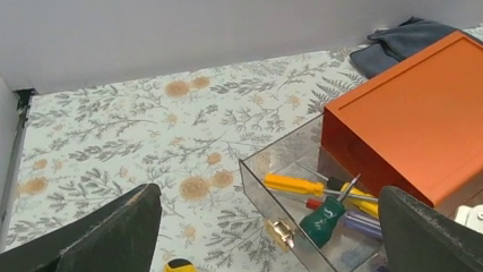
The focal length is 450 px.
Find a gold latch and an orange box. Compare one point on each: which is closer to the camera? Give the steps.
Gold latch: at (279, 232), depth ≈ 43.2 cm
Orange box: at (443, 128), depth ≈ 47.6 cm
Comparison: 43.2 < 47.6
Closer: gold latch
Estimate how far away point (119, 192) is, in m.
0.60
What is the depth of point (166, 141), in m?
0.66
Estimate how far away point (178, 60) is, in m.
0.76
